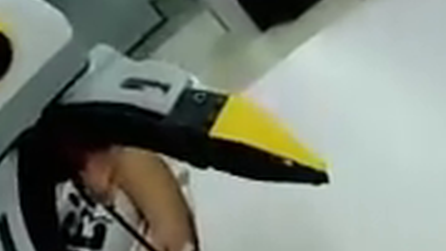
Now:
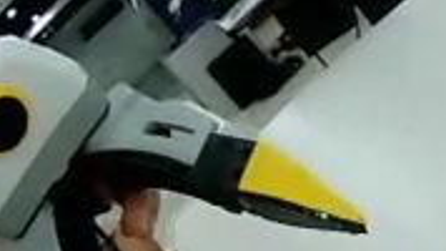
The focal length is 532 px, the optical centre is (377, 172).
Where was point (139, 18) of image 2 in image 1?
out of view
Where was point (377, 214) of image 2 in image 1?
[436, 162]
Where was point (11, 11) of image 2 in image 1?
out of view
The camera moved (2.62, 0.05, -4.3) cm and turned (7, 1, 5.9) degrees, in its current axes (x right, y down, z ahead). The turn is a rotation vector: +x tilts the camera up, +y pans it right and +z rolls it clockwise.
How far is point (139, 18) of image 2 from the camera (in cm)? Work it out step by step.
Same point in image 1: out of view, so can't triangulate
Depth ~ 431.5 cm
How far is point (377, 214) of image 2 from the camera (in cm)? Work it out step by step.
Same point in image 1: (436, 162)
Lens distortion: small
Corrected for the turn = (436, 162) rotated by (-7, -1, -5.9) degrees = (429, 221)
Parallax in x = 429 - 377 = 52 px
Pixels from centre = 429 - 377 = 52 px
Depth = (focal length * move right - pixels from centre * move ahead) / parallax = (532 * 2.62 - 52 * (-4.3)) / 52 = (1393.84 - (-223.6)) / 52 = 1617.44 / 52 = 31.1 cm
